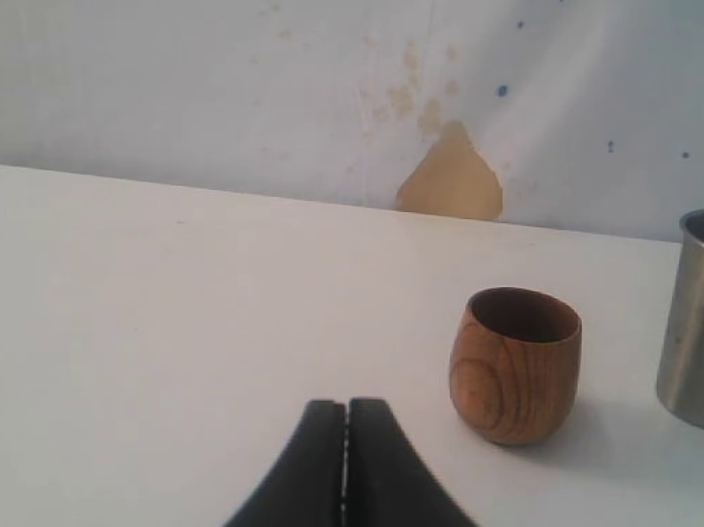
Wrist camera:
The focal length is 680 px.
- d(the surface at (242,150), the surface at (550,203)): 13.6in
- d(the surface at (554,289), the surface at (131,151)): 19.5in
- d(the surface at (514,28), the surface at (417,282)): 10.9in
- the surface at (554,289) distance from viewpoint: 24.1in
- depth of the surface at (242,150): 30.3in
